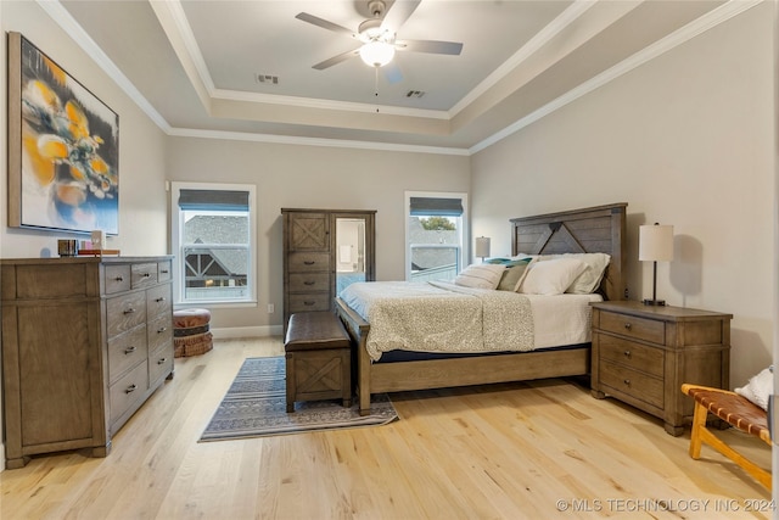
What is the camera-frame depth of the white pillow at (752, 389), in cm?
193.6
